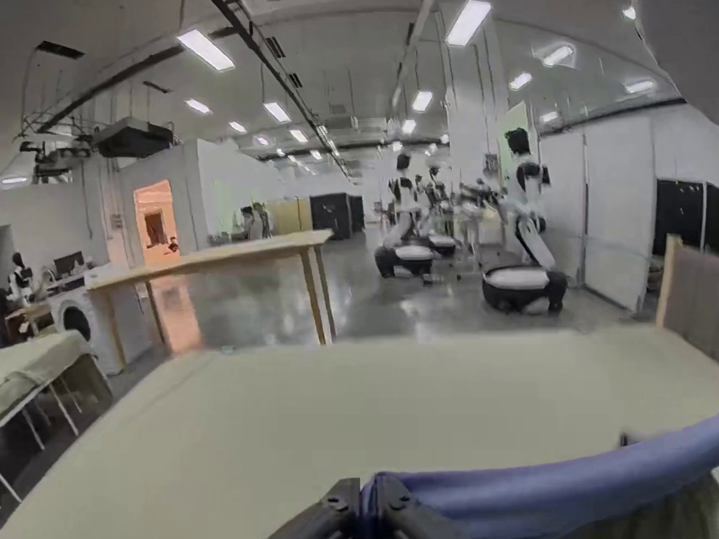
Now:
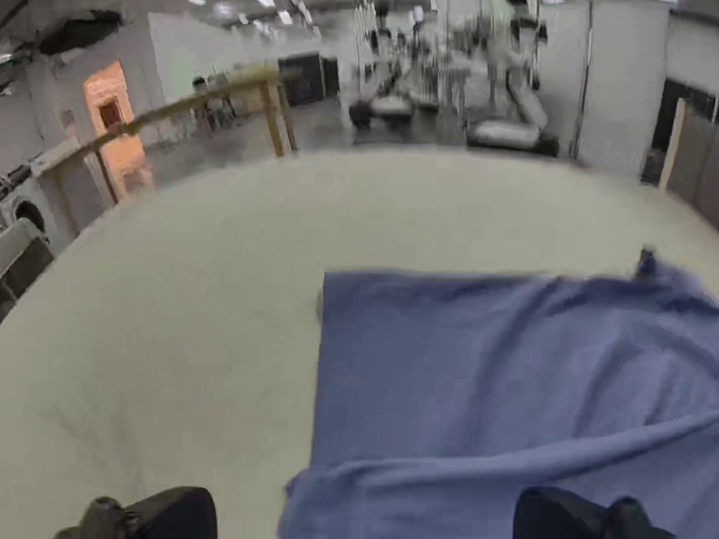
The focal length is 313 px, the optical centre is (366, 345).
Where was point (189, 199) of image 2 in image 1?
[246, 381]
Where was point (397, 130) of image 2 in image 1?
[418, 275]
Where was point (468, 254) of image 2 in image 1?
[483, 473]
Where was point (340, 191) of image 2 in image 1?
[381, 399]
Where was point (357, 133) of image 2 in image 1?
[383, 280]
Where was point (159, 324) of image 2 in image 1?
[249, 524]
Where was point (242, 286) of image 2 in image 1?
[314, 502]
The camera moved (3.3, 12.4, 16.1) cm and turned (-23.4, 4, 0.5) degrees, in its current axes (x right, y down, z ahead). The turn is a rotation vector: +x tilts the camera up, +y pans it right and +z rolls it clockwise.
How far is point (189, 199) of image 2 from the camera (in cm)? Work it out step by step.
Same point in image 1: (246, 381)
Lens distortion: too large to triangulate
Depth by eye ≈ 63.5 cm
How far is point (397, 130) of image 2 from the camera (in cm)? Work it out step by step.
Same point in image 1: (418, 275)
Lens distortion: too large to triangulate
Depth by eye ≈ 289.4 cm
